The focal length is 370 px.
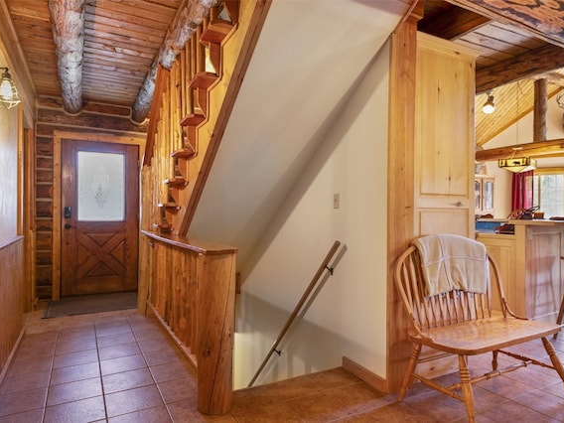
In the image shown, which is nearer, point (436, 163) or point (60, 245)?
point (436, 163)

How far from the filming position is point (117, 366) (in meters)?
2.61

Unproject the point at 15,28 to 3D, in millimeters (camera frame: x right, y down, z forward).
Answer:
(-2241, -1540, 3103)

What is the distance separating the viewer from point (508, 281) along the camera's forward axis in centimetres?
361

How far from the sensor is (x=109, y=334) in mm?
3330

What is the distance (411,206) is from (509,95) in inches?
324

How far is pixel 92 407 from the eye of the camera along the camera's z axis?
2.05 meters

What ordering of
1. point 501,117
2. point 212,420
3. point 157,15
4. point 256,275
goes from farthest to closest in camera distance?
point 501,117 > point 256,275 > point 157,15 > point 212,420

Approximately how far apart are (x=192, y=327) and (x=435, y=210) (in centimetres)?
189

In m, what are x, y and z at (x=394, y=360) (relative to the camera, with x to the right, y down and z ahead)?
(0.68, 0.90, 2.21)

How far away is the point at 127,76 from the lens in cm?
419

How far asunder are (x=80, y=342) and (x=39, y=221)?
2437 mm

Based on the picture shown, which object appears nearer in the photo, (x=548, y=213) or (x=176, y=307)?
(x=176, y=307)

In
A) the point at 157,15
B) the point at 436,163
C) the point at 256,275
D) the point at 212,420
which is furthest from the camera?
the point at 256,275

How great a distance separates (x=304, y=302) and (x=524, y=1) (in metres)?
2.52

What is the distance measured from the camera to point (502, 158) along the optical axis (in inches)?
310

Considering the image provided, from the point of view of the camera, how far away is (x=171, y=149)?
3471 mm

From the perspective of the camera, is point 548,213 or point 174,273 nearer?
point 174,273

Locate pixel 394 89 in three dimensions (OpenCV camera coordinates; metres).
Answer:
(0.69, -0.74, 2.22)

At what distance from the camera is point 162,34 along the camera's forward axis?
3250 mm

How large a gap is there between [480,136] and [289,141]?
29.7 feet

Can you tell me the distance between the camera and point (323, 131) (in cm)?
277

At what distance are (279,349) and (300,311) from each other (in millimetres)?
633
